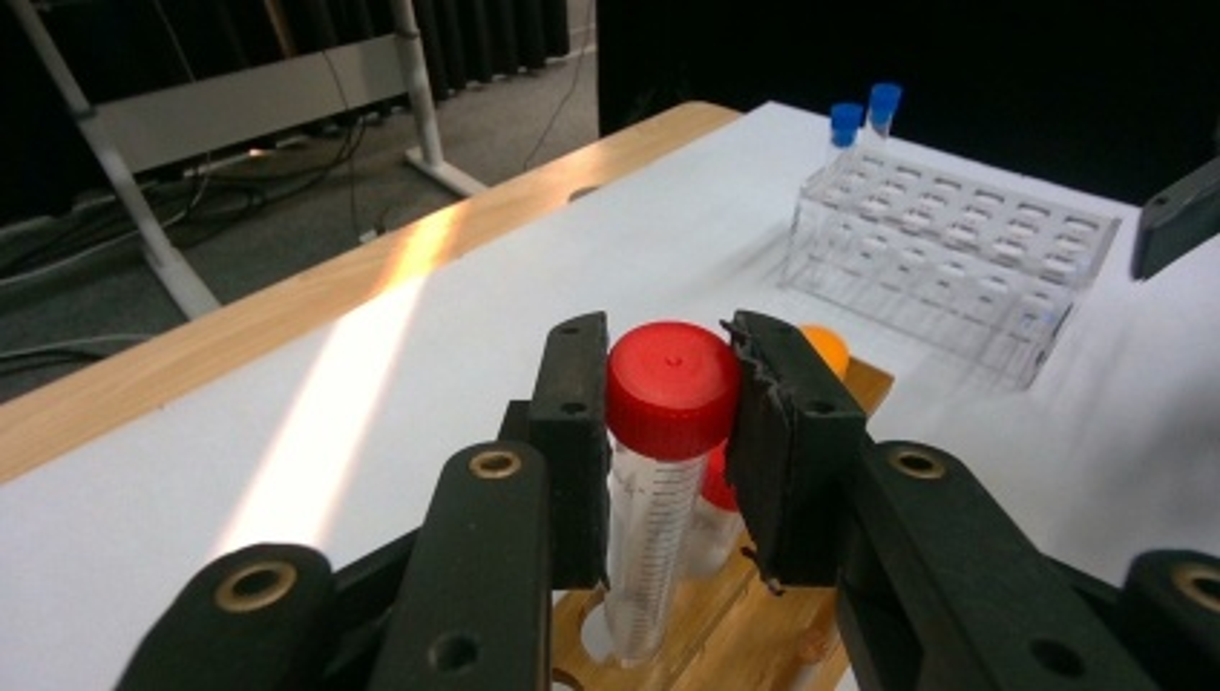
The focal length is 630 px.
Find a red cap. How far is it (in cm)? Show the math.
Location: (671, 367)
Endpoints: (673, 323), (673, 459)
Apparent size = 459 - 323 = 136 px
Physical size ≈ 2.1 cm
Depth = focal length · physical size / apparent size = 630 · 2.1 / 136 = 9.7 cm
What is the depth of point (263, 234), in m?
1.65
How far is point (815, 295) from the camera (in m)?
0.40
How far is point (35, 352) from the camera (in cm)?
129.0
